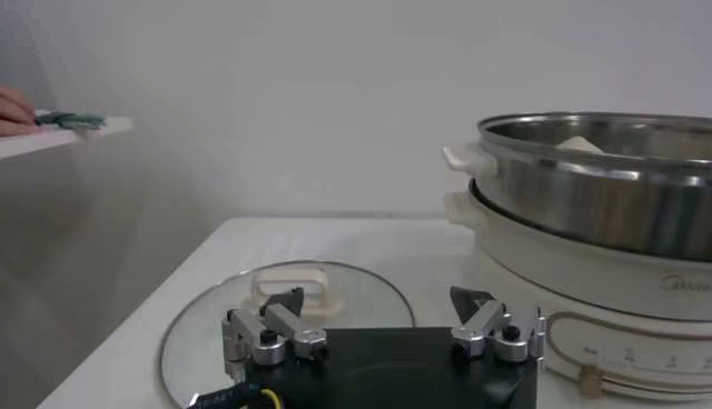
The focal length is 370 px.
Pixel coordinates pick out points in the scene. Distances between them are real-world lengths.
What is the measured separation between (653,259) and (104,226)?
957 millimetres

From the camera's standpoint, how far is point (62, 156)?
0.761 metres

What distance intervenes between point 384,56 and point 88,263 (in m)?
0.818

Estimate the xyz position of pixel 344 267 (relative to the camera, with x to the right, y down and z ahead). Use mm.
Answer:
(-18, 84, 545)

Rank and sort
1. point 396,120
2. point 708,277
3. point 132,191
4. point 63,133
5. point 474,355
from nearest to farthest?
point 474,355
point 708,277
point 63,133
point 396,120
point 132,191

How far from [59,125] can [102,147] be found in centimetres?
25.1

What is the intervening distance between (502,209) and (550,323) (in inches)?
4.37

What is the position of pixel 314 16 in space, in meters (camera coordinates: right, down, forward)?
(-0.072, -0.332, 0.623)

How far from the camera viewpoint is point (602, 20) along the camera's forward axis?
0.587 meters

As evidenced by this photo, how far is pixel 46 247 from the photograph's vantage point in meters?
0.852

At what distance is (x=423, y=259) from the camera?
57.5cm

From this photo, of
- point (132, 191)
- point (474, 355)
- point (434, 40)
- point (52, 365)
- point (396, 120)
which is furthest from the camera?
point (52, 365)

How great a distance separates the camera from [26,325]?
949 mm

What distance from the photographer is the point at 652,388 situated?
0.304 metres

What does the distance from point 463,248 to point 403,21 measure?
15.48 inches

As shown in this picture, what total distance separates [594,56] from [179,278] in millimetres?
750

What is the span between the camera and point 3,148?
1.352 ft

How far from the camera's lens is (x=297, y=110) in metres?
0.685

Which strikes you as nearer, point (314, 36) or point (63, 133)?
point (63, 133)

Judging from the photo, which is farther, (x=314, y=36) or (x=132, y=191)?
(x=132, y=191)

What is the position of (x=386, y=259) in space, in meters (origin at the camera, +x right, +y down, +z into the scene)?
(0.048, 0.077, 0.577)

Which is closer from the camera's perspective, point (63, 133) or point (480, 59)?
point (63, 133)

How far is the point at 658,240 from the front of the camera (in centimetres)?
26.4
